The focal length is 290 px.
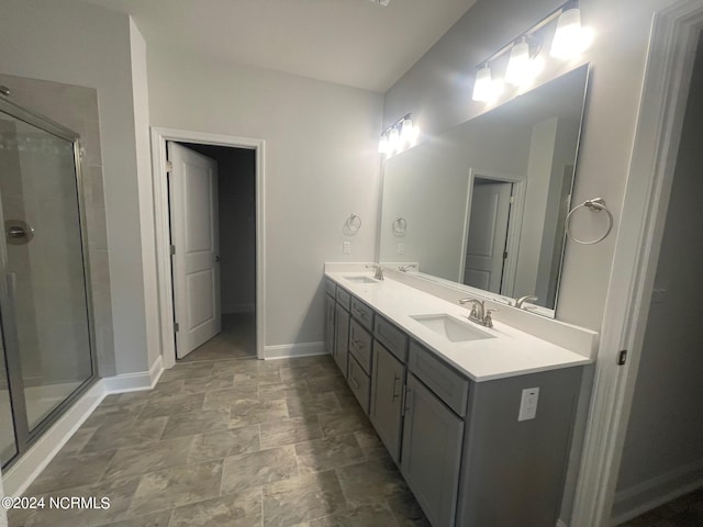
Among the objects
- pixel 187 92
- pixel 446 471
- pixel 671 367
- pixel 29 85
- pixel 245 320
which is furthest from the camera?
pixel 245 320

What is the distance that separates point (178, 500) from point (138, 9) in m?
2.86

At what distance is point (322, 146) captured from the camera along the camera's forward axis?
8.86ft

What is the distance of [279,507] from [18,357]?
1.57 metres

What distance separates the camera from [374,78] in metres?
2.56

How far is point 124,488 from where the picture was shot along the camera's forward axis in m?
1.41

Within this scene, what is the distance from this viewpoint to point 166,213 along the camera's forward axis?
8.00 ft

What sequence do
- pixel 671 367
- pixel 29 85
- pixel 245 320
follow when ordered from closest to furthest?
pixel 671 367 → pixel 29 85 → pixel 245 320

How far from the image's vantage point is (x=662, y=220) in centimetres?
100

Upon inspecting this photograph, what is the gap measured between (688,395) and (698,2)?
1.64 m

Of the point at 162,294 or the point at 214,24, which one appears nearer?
the point at 214,24

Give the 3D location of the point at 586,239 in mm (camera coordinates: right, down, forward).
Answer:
(948, -95, 1164)

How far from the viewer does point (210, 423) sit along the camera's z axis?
1892 mm

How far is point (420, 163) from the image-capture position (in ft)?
7.59

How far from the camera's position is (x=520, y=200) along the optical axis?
151cm

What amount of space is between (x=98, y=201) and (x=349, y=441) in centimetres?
237

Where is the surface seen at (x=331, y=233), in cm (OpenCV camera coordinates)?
(-20, -30, 285)

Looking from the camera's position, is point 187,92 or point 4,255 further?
point 187,92

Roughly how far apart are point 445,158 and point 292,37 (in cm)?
139

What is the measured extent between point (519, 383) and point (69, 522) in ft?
6.43

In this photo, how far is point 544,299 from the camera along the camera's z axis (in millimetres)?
1350

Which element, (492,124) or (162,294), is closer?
(492,124)

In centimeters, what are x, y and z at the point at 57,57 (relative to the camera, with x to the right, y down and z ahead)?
(-190, -133, 186)
